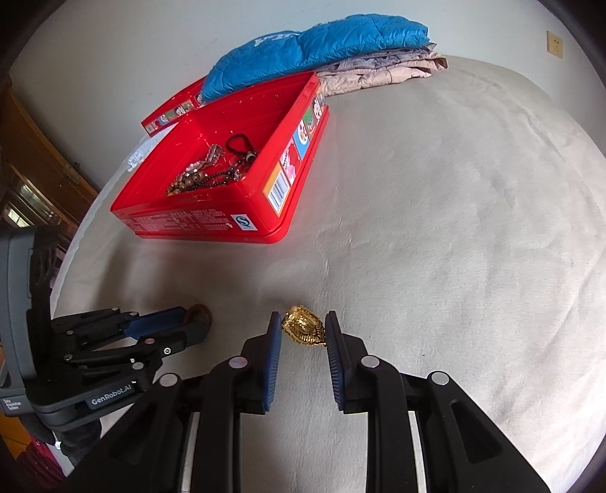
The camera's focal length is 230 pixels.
- Estimate the camera's range to the open red tin seen at (212,224). Give it in meters. Format: JSON
- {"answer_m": 0.188}
- Would you say the spot at pixel (381,113) or the spot at pixel (246,431) is farther from the camera? Format: JSON
- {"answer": "spot at pixel (381,113)"}
- In terms of distance from the camera, does the spot at pixel (264,208) exceed the gold pendant seen at (304,326)? Format: JSON
- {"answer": true}
- distance from camera to the spot at pixel (346,350), in meters? Format: JSON
- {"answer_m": 0.087}
- Tell me how far into the scene the spot at pixel (291,128) sits, measured from the camera. Give it in meters. Format: JSON
- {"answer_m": 0.176}
